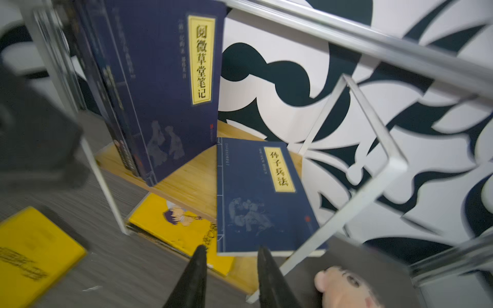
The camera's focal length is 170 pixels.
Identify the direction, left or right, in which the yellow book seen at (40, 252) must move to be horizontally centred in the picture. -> right
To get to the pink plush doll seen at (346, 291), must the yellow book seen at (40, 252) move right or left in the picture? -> right
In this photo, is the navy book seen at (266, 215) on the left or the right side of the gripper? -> right
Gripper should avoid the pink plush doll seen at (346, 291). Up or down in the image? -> up
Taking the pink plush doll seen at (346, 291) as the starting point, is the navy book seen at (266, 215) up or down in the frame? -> up
